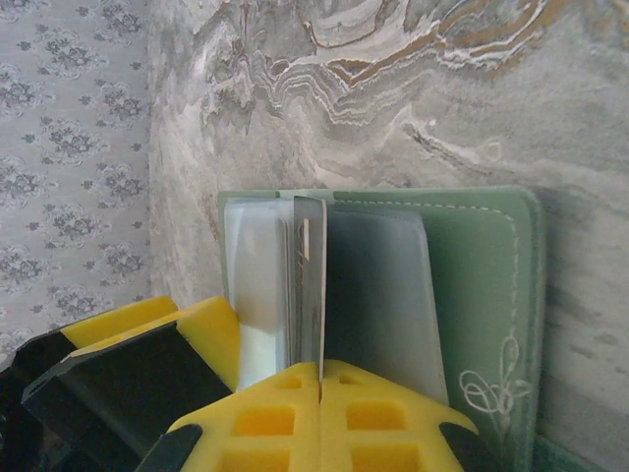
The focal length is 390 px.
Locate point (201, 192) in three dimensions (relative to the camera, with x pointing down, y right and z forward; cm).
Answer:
(-3.1, -8.0, 26.8)

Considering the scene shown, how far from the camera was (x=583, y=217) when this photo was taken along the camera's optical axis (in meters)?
0.058

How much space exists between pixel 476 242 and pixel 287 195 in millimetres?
85

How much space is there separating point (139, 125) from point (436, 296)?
1.933 feet

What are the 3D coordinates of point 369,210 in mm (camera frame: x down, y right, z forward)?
(-6, 13, 96)

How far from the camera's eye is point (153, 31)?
0.451 m

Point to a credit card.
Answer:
(310, 285)

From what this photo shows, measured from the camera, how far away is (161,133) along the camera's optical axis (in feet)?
1.387

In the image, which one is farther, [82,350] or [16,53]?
[16,53]

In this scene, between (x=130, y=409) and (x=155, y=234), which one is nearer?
(x=130, y=409)

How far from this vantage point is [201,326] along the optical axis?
14.1cm

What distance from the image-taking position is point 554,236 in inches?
2.43

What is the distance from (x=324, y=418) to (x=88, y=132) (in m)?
0.592

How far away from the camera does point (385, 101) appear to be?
97mm

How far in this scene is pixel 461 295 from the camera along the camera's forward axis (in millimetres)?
73

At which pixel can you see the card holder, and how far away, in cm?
[472,285], 7.1 cm

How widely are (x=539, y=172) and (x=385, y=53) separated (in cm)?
5.2

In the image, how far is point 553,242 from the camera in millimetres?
62
